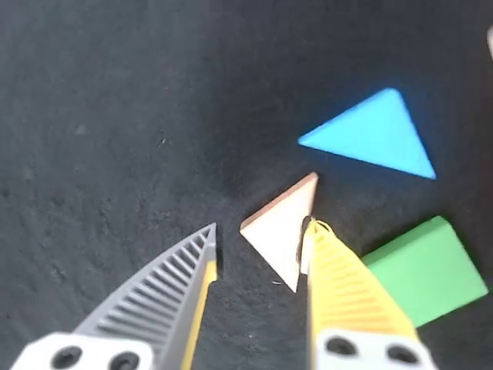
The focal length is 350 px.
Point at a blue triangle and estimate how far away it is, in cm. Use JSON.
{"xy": [375, 132], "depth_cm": 11.3}
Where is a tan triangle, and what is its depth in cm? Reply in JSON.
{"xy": [273, 229], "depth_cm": 13.1}
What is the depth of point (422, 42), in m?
0.109
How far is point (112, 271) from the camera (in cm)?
14.5
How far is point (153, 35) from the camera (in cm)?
11.3
